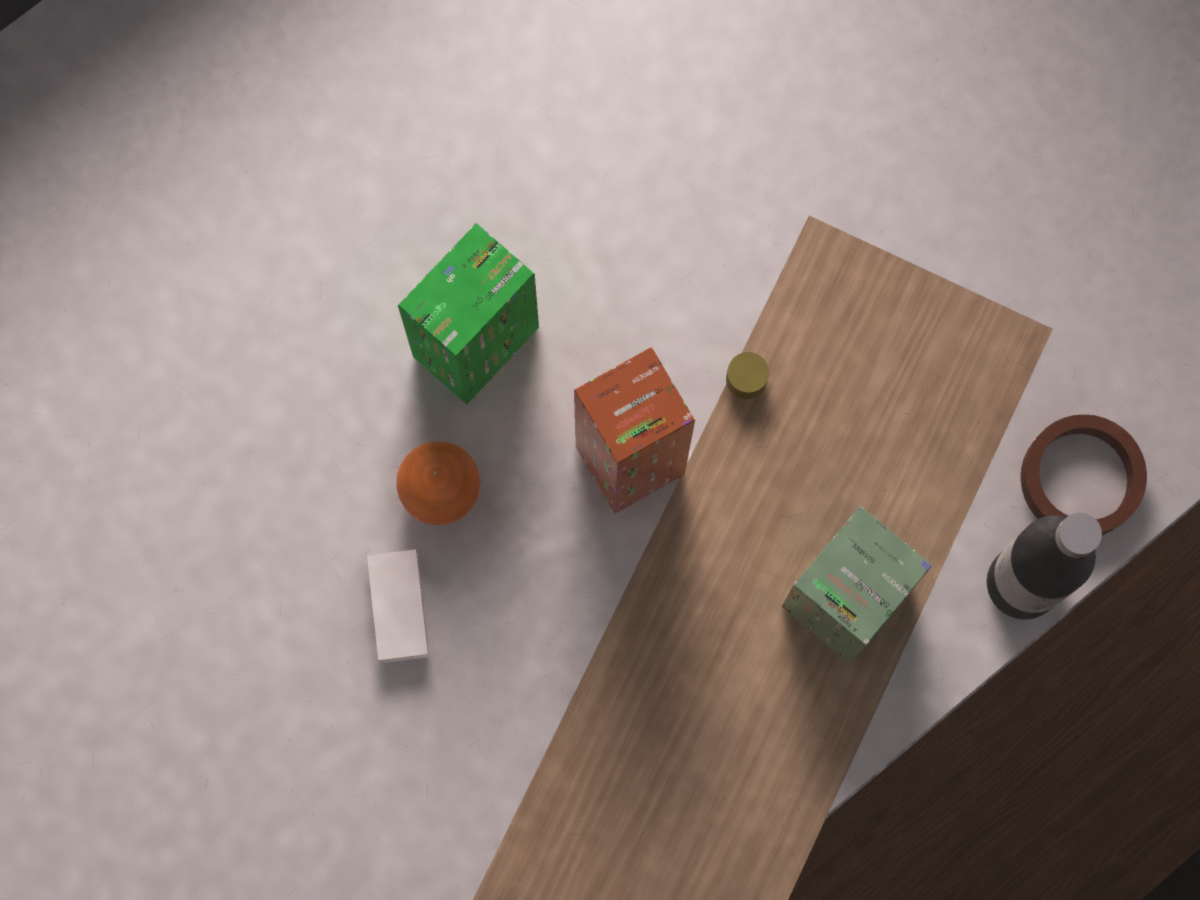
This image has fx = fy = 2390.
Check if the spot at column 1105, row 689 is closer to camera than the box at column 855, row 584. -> no
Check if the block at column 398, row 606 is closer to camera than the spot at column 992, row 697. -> yes
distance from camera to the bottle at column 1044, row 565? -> 1.77 meters
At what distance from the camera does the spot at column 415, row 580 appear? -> 1.91 meters
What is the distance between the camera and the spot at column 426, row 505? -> 1.89 meters
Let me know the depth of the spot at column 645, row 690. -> 1.91 meters
